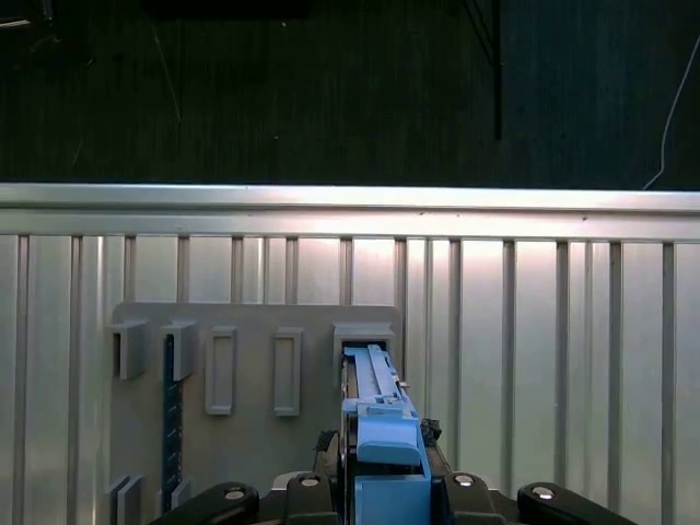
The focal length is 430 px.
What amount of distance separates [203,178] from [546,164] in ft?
2.946

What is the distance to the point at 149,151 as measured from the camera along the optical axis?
44.61 inches

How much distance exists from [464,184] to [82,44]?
107.5 centimetres

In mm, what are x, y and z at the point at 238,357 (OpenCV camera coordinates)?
(-78, 63, 303)

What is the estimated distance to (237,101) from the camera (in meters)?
1.132

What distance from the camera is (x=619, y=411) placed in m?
0.316

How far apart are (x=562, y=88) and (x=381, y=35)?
0.497 m

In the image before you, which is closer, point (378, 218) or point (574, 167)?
point (378, 218)

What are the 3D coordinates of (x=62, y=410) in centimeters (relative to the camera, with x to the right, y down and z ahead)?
(-21.0, 10.5, 31.3)

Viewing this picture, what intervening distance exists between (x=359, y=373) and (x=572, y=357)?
0.636ft

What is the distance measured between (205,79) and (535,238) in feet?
3.535

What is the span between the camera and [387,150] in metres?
1.126

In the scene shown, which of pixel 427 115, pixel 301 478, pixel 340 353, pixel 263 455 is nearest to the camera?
pixel 301 478

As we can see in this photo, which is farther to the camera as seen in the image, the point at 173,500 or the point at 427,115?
the point at 427,115

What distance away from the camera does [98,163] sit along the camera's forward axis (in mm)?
1133

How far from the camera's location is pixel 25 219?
31.3 cm

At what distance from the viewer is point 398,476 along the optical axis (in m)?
0.120

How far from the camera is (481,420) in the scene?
31.6cm

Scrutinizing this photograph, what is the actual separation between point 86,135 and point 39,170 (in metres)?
0.156

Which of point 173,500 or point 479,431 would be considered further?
point 479,431

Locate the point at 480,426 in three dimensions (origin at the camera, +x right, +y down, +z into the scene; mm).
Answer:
(96, 116, 316)

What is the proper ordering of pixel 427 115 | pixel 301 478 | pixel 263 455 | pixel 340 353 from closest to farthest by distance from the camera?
1. pixel 301 478
2. pixel 340 353
3. pixel 263 455
4. pixel 427 115

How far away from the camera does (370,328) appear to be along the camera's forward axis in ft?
0.944
